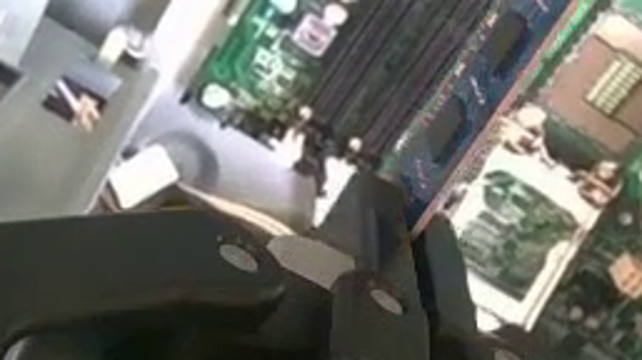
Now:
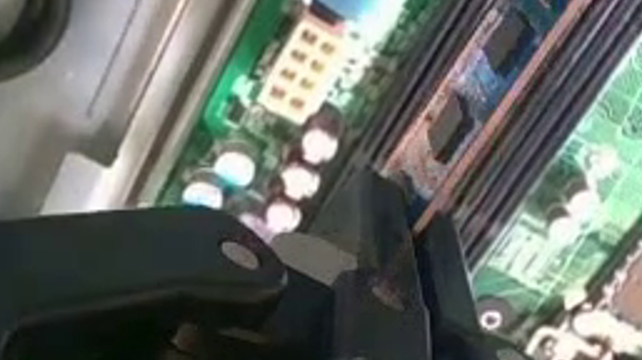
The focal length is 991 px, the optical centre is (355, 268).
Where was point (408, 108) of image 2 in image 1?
out of view
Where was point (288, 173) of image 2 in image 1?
out of view
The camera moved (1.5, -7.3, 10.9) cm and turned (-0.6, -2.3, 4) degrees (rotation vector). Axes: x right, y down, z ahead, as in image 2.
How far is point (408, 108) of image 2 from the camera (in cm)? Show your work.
Match in image 1: out of view, so can't triangulate
Depth ≈ 19.7 cm
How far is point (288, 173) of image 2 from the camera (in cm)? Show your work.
Match in image 1: out of view, so can't triangulate
Depth ≈ 19.7 cm
